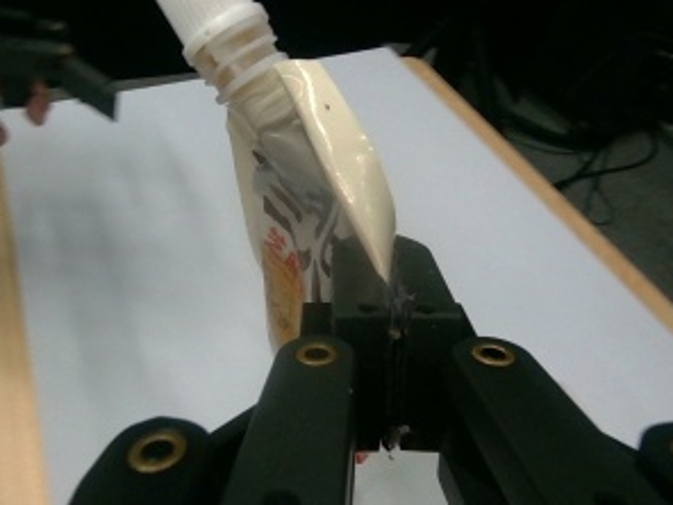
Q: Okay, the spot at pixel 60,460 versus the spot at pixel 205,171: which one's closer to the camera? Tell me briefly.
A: That's the spot at pixel 60,460.
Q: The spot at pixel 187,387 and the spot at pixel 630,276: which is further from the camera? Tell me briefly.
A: The spot at pixel 630,276 lies farther out.
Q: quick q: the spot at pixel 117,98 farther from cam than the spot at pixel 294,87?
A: yes
